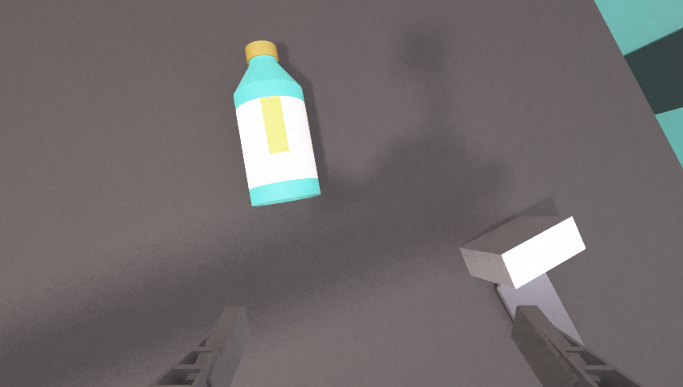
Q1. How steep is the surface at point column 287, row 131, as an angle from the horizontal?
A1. roughly 18°

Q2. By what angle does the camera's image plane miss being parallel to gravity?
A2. roughly 78°

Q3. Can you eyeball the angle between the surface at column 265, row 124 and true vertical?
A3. roughly 75°

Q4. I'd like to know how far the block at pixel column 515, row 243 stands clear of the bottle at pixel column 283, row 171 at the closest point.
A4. roughly 17.8 cm

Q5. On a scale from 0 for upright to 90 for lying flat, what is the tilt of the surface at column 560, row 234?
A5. roughly 90°

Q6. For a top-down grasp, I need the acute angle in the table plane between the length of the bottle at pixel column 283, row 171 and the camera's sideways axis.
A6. roughly 80°

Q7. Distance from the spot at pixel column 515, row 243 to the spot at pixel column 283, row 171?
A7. roughly 23.5 cm

